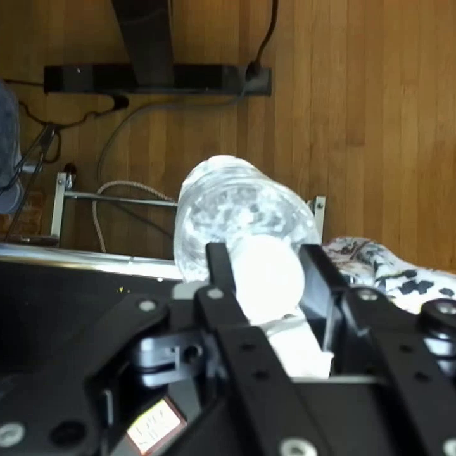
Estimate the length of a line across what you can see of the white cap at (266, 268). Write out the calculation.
Physical size ≈ 3.2 cm
Edge pixels: (261, 235), (275, 319)
Size in pixels = √((275 − 261)² + (319 − 235)²) = 85 px
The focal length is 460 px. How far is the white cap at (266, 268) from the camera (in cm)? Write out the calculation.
Distance = focal length × physical size ÷ size in pixels = 460 × 3.2 ÷ 85 = 17.3 cm
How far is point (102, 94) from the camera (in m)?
1.37
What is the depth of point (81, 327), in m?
0.11
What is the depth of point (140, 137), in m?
1.38
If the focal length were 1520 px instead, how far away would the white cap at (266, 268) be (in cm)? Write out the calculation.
Distance = focal length × physical size ÷ size in pixels = 1520 × 3.2 ÷ 85 = 57.2 cm
